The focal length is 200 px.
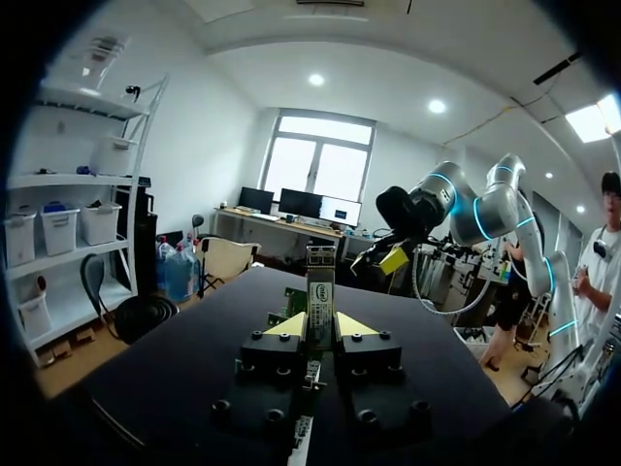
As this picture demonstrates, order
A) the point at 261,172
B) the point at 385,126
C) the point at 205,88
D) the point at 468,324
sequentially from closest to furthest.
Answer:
the point at 468,324, the point at 205,88, the point at 385,126, the point at 261,172

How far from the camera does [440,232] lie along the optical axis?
9.097ft

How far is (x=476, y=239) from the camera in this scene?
1.168ft

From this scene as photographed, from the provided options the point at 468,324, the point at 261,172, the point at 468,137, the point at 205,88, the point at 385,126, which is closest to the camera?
the point at 468,324

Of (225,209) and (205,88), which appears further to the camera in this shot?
(225,209)

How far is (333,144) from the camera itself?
3055mm

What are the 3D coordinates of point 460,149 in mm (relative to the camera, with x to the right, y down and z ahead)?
(2309, -1439, 2552)

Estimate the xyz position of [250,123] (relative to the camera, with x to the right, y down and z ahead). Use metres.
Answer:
(-1.154, -1.893, 2.886)

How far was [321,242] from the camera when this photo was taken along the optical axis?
2.606 meters

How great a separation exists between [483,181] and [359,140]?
2181 millimetres

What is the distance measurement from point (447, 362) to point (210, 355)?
48.0 cm

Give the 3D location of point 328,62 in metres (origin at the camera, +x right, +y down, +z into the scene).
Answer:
(0.089, -1.866, 1.585)

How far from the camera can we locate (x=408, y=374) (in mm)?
298

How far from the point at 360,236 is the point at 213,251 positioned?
1.800 m

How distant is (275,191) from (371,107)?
204.8 centimetres

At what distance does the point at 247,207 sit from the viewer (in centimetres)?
321.9

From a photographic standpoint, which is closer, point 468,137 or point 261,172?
point 468,137

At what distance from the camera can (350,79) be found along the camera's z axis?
1824 mm

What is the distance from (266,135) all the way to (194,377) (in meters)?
3.628

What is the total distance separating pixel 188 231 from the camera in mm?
2235

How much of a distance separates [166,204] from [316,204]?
1.999m

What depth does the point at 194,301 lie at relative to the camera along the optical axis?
1.525 m

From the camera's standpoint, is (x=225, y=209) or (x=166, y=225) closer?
(x=166, y=225)
